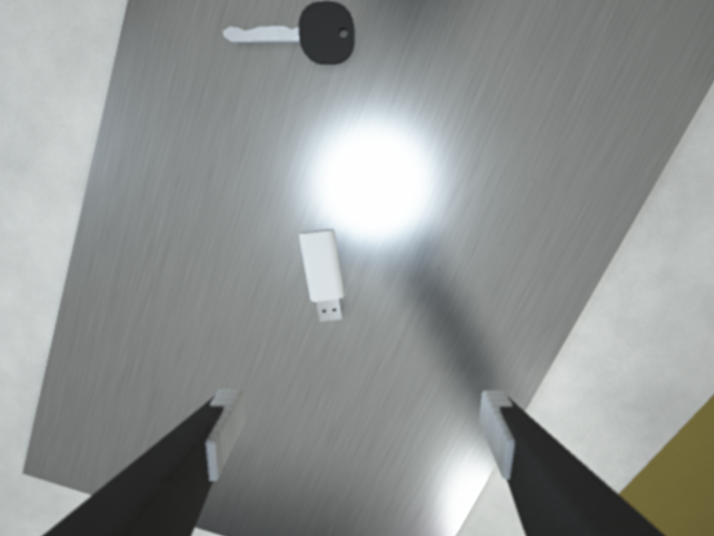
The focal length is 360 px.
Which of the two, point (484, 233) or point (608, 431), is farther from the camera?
point (608, 431)

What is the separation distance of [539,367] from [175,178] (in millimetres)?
215

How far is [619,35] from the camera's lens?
0.151 metres

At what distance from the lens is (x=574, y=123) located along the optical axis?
162mm

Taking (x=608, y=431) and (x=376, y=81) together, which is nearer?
(x=376, y=81)

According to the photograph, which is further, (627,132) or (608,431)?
(608,431)

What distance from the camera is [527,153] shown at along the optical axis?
168mm

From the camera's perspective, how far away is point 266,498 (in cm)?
23.6

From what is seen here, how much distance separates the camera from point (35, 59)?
0.176 meters

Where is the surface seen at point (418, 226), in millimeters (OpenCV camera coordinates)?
(32, -21, 182)

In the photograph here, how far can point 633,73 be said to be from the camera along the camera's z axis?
154mm

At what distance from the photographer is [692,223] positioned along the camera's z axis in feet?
0.566

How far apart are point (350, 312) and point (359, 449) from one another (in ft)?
0.286

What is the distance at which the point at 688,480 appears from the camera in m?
0.923

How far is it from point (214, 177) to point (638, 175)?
20.9 cm

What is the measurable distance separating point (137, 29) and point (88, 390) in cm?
19.2

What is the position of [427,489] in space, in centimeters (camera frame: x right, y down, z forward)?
(4.4, 13.5, 22.6)
